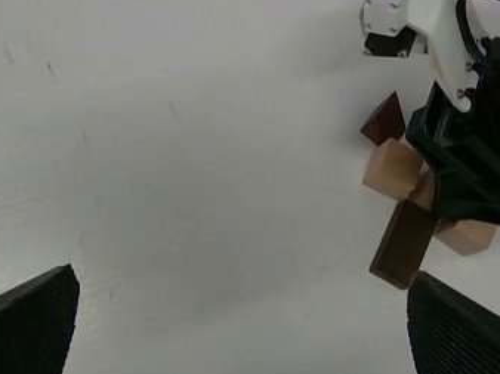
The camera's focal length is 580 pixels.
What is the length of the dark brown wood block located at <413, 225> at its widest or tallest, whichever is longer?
0.060 meters.
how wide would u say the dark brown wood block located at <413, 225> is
0.032 meters.
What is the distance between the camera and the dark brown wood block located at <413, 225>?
0.419 meters.
